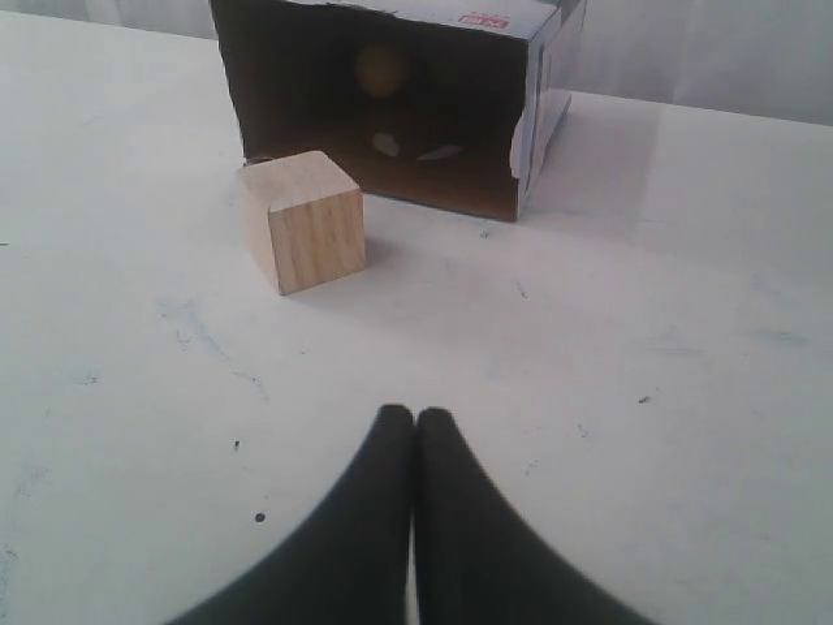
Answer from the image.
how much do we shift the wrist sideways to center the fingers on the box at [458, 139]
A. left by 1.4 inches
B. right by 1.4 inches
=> B
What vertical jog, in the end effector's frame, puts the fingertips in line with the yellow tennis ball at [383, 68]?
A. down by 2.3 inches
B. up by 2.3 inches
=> B
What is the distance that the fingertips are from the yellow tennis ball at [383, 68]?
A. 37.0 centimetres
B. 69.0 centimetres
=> A
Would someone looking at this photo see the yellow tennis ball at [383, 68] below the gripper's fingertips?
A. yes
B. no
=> B
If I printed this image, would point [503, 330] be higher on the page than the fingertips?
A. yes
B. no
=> A
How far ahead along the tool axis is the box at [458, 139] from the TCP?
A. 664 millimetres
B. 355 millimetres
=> B
